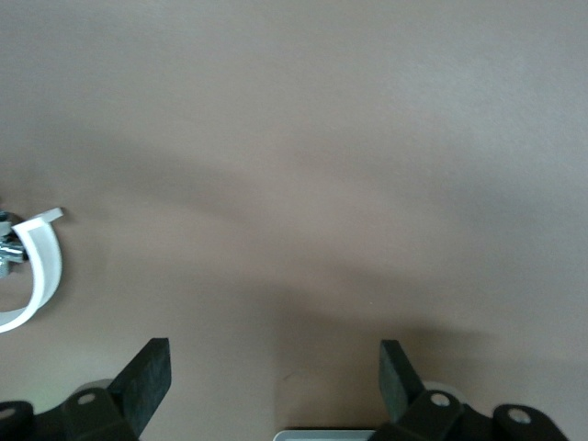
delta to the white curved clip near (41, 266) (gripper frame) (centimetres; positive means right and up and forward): [-20, +2, +13]
